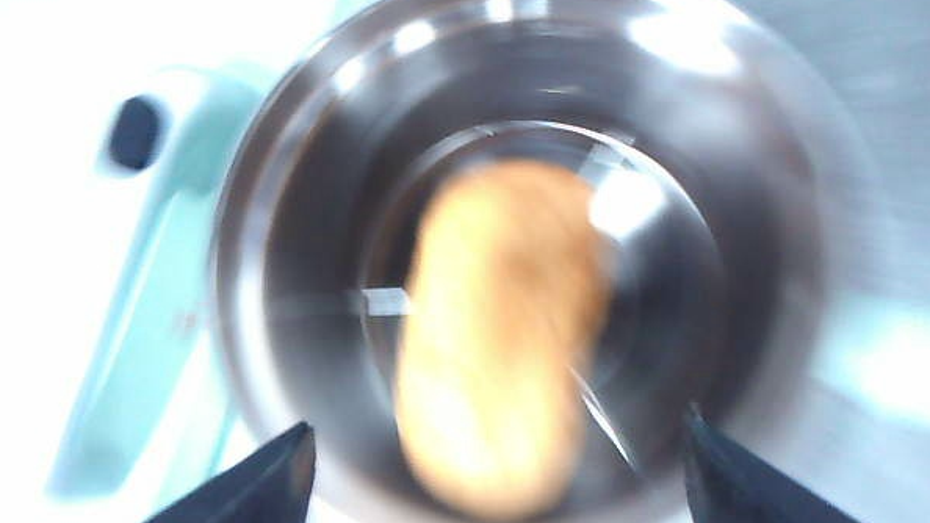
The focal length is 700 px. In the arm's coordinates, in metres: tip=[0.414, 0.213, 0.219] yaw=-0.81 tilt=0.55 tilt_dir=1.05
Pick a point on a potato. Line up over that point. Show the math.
Potato: pixel (508, 288)
Going straight down, the gripper lands at: (535, 426)
Offset right in the image ≈ -0.006 m
Offset up in the image ≈ 0.033 m
Image right, in the arm's axes = (cos(yaw), sin(yaw)) = (cos(-0.81), sin(-0.81)) = (0.689, -0.724)
Image up, in the arm's axes = (-sin(yaw), cos(yaw)) = (0.724, 0.689)
Move = offset right × image right + offset up × image up = -0.006 × (0.689, -0.724) + 0.033 × (0.724, 0.689) = (0.020, 0.027) m
Target = tip + move = (0.414, 0.213) + (0.020, 0.027) = (0.434, 0.240) m
Distance to move = √(0.020² + 0.027²) = 0.034 m
Lined up to begin with (within 0.02 m)? 0.034 ≥ 0.02, so no
